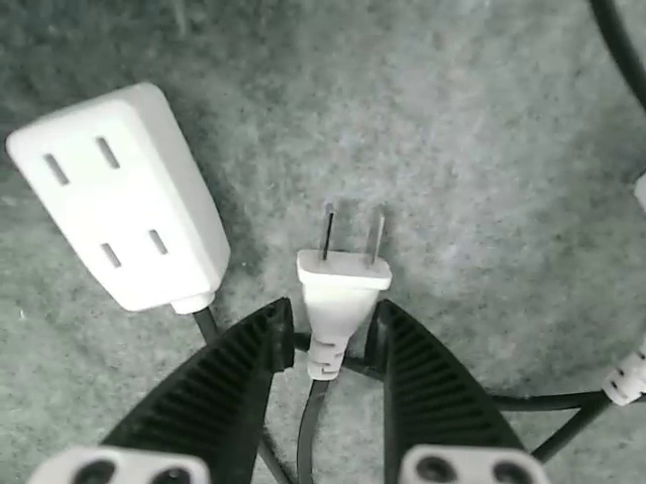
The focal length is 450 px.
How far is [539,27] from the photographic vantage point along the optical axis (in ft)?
0.323

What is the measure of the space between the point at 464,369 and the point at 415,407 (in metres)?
0.016

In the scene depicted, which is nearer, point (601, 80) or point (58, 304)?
point (601, 80)

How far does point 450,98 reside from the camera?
0.106m

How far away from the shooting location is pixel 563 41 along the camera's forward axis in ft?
0.327

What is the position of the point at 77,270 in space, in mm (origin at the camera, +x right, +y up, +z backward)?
(-73, -8, -131)

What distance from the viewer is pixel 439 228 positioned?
0.397 ft

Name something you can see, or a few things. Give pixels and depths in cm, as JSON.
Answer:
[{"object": "white socket", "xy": [122, 197], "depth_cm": 9.8}, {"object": "white two-prong plug", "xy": [342, 283], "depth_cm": 11.6}]

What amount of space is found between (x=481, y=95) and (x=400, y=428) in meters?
0.075

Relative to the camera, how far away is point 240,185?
0.387ft

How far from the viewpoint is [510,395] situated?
0.484 ft

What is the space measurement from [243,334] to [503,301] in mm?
74

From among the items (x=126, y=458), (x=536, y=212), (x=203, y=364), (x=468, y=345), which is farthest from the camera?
(x=468, y=345)

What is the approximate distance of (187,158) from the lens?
4.23 inches

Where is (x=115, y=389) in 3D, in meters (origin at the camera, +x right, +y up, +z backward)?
(-0.072, -0.049, -0.151)

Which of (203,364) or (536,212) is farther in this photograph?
(536,212)

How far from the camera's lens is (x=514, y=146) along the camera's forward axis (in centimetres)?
11.0

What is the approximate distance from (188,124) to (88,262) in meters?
0.040
